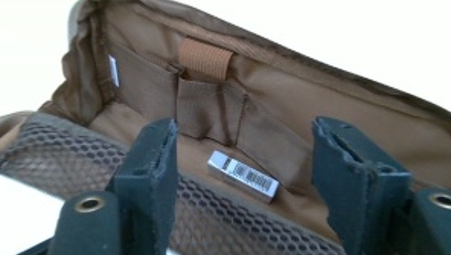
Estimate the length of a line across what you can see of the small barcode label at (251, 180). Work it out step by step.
Actual size ~ 4.4 cm
Edges: (208, 159), (275, 193)
Apparent size = sqrt((275 - 208)**2 + (193 - 159)**2) = 75 px
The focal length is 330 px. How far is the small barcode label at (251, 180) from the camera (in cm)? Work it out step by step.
Distance = focal length * actual size / apparent size = 330 * 4.4 / 75 = 19.4 cm
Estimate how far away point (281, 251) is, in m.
0.14
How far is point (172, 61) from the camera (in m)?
0.17
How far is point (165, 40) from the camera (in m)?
0.16
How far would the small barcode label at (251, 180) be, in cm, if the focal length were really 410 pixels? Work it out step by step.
Distance = focal length * actual size / apparent size = 410 * 4.4 / 75 = 24.1 cm
